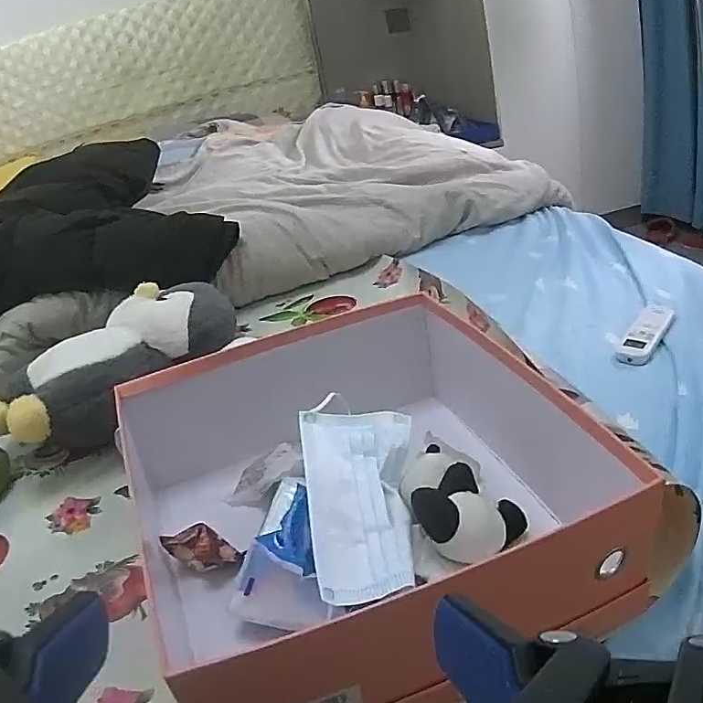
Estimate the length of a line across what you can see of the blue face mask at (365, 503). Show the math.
Real size ≈ 7.4 cm
Endpoints: (307, 505), (404, 503)
Size in pixels = √((404 - 307)² + (505 - 503)²) = 97 px
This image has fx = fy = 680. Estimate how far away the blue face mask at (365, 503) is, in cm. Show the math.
Depth = focal length × real size / size in pixels = 680 × 7.4 / 97 = 51.9 cm
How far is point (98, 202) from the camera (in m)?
1.090
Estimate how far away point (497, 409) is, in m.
0.562
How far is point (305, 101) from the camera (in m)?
2.121
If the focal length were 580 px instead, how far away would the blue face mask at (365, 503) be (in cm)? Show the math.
Depth = focal length × real size / size in pixels = 580 × 7.4 / 97 = 44.2 cm
